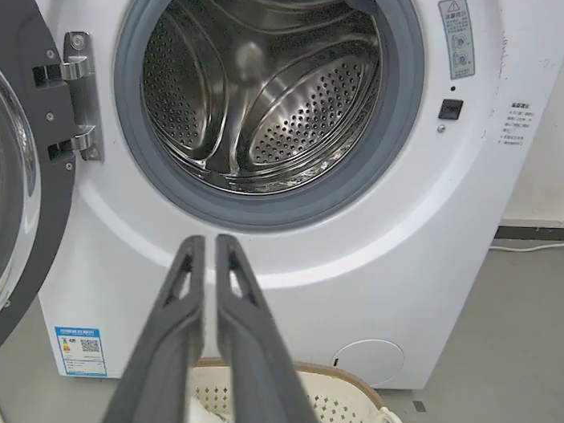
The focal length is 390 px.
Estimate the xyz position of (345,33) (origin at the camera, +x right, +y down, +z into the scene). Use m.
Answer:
(0.112, -0.321, 0.742)

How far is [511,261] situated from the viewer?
113.2 centimetres

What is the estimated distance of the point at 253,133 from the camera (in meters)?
0.84

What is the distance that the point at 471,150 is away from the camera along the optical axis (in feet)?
1.59

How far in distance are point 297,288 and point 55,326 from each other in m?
0.36

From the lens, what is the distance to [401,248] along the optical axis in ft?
1.74

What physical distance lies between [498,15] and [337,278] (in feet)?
1.12

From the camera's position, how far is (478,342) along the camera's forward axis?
0.84m

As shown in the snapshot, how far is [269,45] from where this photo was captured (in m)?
0.76

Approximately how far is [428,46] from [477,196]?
18.6 cm

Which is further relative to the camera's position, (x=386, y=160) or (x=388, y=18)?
(x=386, y=160)

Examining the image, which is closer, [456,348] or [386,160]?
[386,160]

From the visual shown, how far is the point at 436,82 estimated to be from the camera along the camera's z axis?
1.496 ft

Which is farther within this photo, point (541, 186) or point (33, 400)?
point (541, 186)

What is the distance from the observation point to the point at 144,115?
438 millimetres

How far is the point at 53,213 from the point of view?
1.255 feet

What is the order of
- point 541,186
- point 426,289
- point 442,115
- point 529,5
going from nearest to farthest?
1. point 529,5
2. point 442,115
3. point 426,289
4. point 541,186

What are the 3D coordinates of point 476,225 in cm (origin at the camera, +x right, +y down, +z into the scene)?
(23.9, 1.9, 52.5)

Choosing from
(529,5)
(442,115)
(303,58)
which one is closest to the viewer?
(529,5)

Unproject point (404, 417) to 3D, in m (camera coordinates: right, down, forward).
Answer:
(0.200, 0.340, 0.664)

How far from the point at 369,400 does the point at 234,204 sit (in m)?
0.30

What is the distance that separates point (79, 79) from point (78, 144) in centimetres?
7.0

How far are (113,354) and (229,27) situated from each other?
0.61m
